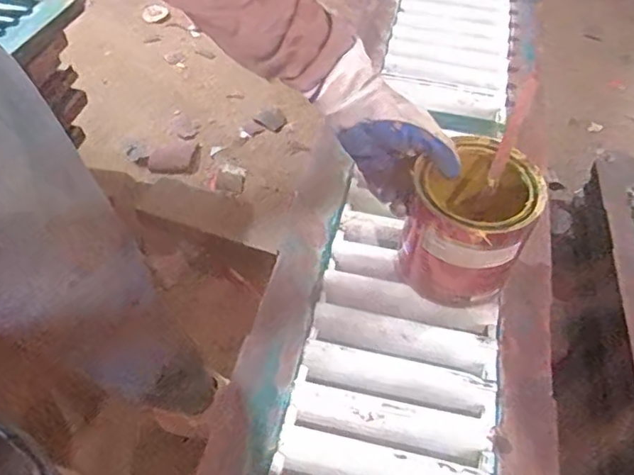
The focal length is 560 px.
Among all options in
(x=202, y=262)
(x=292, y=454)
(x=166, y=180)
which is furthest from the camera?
(x=166, y=180)

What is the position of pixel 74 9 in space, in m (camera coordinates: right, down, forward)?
(-0.507, -0.479, 1.200)

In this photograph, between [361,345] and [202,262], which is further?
[202,262]

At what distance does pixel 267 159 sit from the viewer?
57.79 inches

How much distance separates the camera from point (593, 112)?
62.94 inches

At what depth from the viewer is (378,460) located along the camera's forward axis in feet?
1.449

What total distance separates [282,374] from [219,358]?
601 millimetres

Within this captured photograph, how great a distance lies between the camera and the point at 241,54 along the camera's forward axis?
0.454 meters

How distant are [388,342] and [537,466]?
6.24 inches

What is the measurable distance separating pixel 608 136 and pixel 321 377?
4.691 feet

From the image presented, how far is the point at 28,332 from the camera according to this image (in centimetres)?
61.5

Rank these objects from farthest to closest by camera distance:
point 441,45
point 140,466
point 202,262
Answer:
point 202,262 > point 140,466 > point 441,45

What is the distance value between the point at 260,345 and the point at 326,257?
0.115 m

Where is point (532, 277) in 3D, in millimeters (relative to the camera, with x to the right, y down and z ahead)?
(221, 41, 559)

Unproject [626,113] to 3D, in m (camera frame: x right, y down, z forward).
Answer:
(0.895, -0.360, 1.564)

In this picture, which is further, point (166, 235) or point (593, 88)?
point (593, 88)

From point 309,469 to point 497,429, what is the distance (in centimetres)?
15.9

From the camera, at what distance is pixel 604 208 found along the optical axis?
1.057 m

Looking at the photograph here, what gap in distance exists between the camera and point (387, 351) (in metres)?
0.505

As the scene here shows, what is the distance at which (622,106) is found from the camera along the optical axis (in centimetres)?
159.4

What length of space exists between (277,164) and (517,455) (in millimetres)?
1095

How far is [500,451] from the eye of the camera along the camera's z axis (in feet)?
1.487

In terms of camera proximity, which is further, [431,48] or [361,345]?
[431,48]
